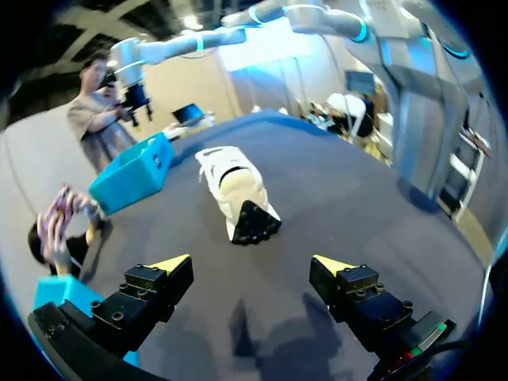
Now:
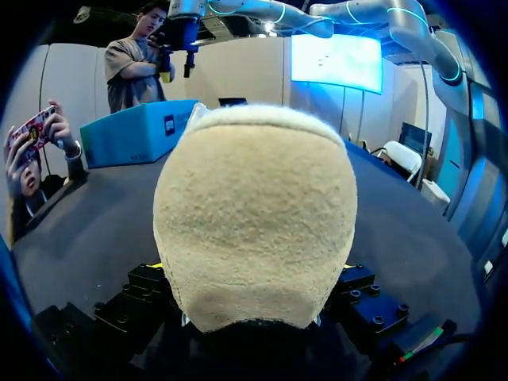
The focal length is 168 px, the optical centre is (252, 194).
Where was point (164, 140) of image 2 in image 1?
[159, 172]
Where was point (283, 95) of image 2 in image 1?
[227, 87]
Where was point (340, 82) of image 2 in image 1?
[272, 58]
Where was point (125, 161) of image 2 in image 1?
[137, 198]
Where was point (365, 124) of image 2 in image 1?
[308, 85]
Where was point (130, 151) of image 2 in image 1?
[139, 190]
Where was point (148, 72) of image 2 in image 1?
[110, 120]
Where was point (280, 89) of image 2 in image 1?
[222, 83]
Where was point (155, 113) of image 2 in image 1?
[146, 157]
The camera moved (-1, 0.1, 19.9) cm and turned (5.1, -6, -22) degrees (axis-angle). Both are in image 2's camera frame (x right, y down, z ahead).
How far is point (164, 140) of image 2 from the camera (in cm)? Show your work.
Match in image 1: (159, 172)
Lens distortion: too large to triangulate
Estimated depth ≈ 37.6 cm
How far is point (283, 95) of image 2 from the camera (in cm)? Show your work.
Match in image 1: (227, 87)
Lens distortion: too large to triangulate
Estimated depth ≈ 193.0 cm
